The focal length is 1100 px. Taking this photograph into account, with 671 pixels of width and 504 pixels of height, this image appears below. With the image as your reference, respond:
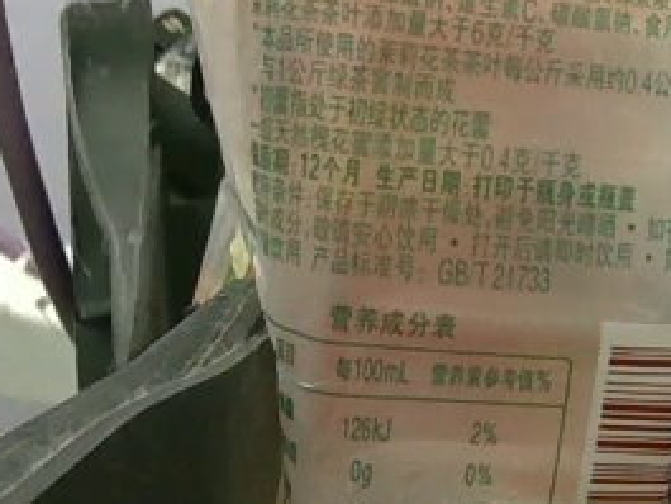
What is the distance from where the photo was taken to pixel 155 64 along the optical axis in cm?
27.1

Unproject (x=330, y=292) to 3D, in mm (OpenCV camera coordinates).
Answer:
(0, 3, 99)

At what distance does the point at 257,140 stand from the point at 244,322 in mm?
20

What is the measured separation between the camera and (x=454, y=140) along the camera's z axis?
3.74 inches

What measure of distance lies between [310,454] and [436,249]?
2.1 cm

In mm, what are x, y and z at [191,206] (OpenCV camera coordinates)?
(-34, -11, 274)

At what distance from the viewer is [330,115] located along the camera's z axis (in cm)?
9.5

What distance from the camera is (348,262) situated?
9.8cm

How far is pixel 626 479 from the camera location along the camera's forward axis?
0.265 feet

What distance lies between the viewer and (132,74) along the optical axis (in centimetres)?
26.8

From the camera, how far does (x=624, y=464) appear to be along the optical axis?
0.084 metres

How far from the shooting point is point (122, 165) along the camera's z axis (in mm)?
253

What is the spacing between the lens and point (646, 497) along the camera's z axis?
0.251 feet

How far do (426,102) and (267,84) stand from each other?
0.045ft

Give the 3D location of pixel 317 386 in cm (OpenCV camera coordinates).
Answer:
(-0.1, 1.2, 10.1)

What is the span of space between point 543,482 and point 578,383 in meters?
0.012
